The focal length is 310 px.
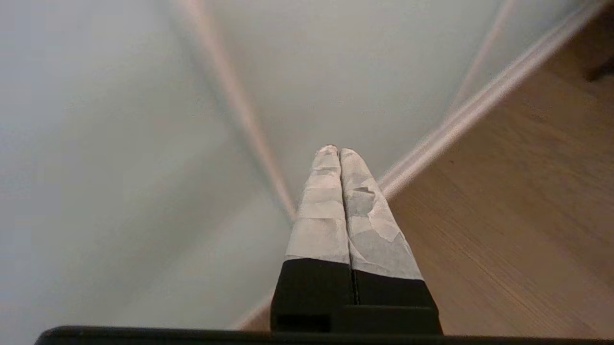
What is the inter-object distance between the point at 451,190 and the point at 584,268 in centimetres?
41.3

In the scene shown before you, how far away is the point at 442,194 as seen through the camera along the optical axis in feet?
3.394

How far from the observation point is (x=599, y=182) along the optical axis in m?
0.997

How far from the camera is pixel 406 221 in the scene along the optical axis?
0.990 metres

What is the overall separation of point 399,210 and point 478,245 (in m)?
0.257

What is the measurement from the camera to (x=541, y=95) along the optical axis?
3.672ft

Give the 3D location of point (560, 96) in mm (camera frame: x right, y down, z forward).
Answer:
(949, -291, 1155)

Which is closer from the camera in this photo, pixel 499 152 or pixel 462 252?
pixel 462 252

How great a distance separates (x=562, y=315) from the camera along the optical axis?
831 mm

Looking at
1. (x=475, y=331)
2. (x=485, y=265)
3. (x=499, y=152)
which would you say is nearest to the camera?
(x=475, y=331)

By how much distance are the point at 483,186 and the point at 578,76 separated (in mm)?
528

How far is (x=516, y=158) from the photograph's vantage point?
1.076 meters

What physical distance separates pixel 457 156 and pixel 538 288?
470 mm

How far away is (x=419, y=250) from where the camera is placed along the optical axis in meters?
0.943

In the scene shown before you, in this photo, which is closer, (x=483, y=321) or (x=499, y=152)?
(x=483, y=321)

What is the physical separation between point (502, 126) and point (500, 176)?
219 millimetres

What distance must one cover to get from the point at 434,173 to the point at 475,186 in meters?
0.138

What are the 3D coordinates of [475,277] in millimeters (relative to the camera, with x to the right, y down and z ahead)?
(486, 305, 896)

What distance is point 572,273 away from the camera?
879 millimetres

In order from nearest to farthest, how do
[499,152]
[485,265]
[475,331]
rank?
[475,331]
[485,265]
[499,152]

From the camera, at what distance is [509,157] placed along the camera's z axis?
1.081 metres

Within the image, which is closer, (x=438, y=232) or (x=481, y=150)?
(x=438, y=232)

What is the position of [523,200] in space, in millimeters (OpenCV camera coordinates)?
(701, 88, 1002)
